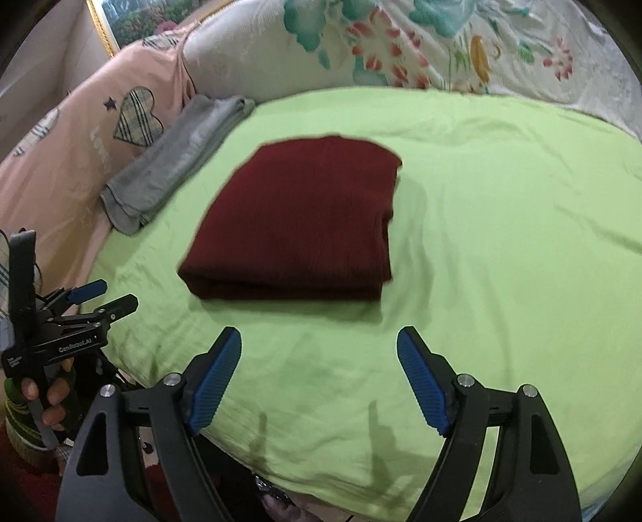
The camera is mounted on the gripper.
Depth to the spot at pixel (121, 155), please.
It's about 0.497m away.

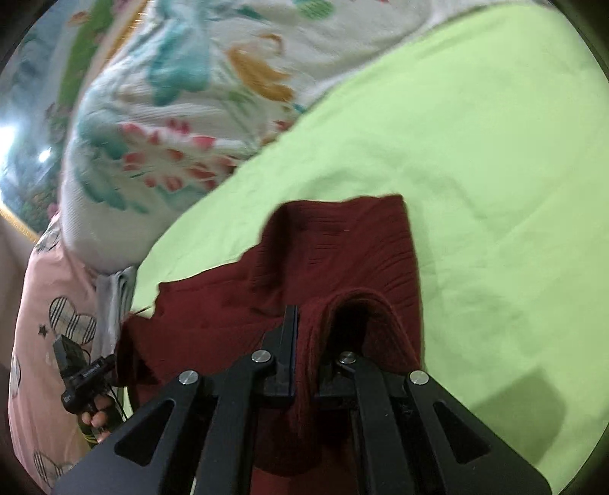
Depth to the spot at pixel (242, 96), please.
It's about 0.293m away.

